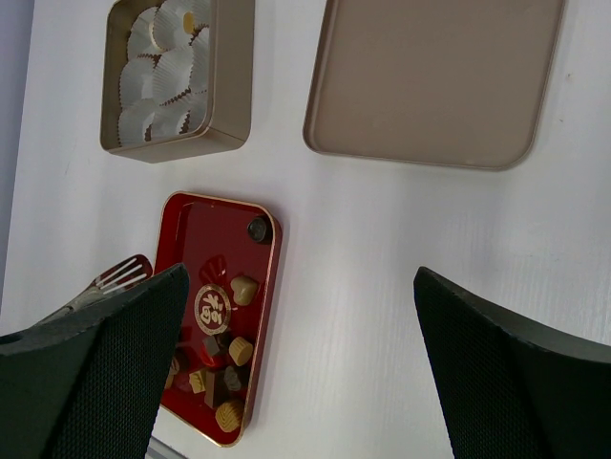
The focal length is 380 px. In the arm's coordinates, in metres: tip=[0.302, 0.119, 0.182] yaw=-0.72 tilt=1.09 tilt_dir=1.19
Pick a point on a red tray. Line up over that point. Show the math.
Red tray: at (204, 236)
Going straight down, the gripper lands at: (421, 273)
Offset right in the image ≈ -0.236 m
Offset up in the image ≈ 0.040 m
Image right, in the arm's axes = (cos(yaw), sin(yaw)) = (cos(-0.72), sin(-0.72)) = (0.752, -0.659)
Image up, in the arm's axes = (-sin(yaw), cos(yaw)) = (0.659, 0.752)
Move = offset right * image right + offset up * image up = -0.236 * (0.752, -0.659) + 0.040 * (0.659, 0.752) = (-0.151, 0.186) m
Target = tip + move = (0.302, 0.119) + (-0.151, 0.186) = (0.151, 0.305) m
Length of the move = sqrt((-0.151)^2 + 0.186^2) = 0.240 m
Lined up to begin with (within 0.02 m)? 0.240 >= 0.02, so no
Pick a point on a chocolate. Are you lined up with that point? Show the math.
Chocolate: at (236, 375)
Going straight down, the gripper lands at: (421, 273)
Offset right in the image ≈ -0.174 m
Offset up in the image ≈ -0.098 m
Image right, in the arm's axes = (cos(yaw), sin(yaw)) = (cos(-0.72), sin(-0.72)) = (0.752, -0.659)
Image up, in the arm's axes = (-sin(yaw), cos(yaw)) = (0.659, 0.752)
Move = offset right * image right + offset up * image up = -0.174 * (0.752, -0.659) + (-0.098) * (0.659, 0.752) = (-0.195, 0.041) m
Target = tip + move = (0.302, 0.119) + (-0.195, 0.041) = (0.107, 0.160) m
Length of the move = sqrt((-0.195)^2 + 0.041^2) = 0.199 m
Lined up (within 0.02 m)? 0.199 >= 0.02, so no
